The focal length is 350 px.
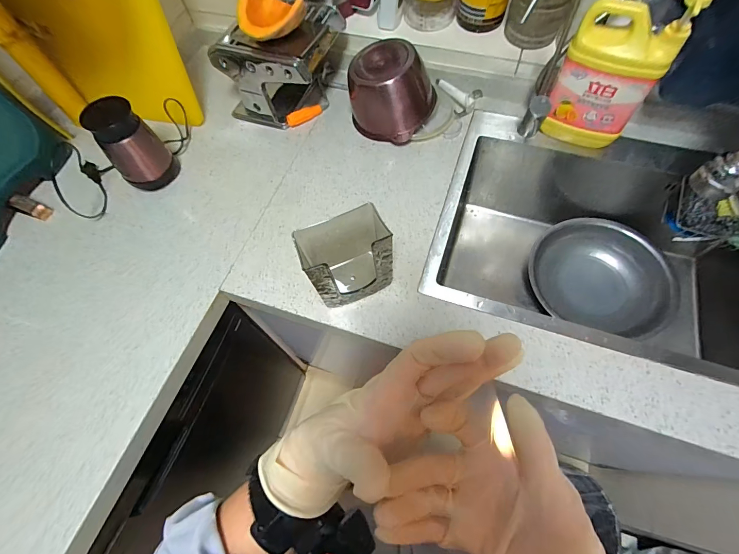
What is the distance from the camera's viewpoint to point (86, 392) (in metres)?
0.530

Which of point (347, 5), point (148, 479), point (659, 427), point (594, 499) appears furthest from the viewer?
point (594, 499)

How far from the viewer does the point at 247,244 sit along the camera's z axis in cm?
62.7

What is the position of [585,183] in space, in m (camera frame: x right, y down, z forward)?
(0.476, -0.208, 0.775)

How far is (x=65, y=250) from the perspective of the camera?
2.106ft

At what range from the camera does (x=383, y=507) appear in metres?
0.207

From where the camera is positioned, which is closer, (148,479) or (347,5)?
(148,479)

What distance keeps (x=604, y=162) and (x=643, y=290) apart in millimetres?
288

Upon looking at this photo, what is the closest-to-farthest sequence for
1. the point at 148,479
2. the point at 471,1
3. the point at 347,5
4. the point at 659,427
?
the point at 659,427
the point at 148,479
the point at 471,1
the point at 347,5

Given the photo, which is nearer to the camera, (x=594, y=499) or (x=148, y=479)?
(x=148, y=479)

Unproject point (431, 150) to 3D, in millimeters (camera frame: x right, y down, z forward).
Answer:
(125, -258, 712)

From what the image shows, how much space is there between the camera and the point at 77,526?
0.454 m

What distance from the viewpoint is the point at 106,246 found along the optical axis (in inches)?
25.24

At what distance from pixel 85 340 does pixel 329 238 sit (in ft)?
1.425

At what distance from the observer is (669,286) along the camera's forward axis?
2.396 ft

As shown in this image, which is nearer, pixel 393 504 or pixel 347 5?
pixel 393 504

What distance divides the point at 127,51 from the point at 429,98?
1.899 ft

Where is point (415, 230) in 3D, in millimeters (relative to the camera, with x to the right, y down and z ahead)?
(82, -83, 624)

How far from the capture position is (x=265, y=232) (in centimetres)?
63.8

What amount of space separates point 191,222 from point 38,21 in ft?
1.488

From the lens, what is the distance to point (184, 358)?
0.555m

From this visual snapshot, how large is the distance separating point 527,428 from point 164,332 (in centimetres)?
55.3

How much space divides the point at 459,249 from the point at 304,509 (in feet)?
2.323
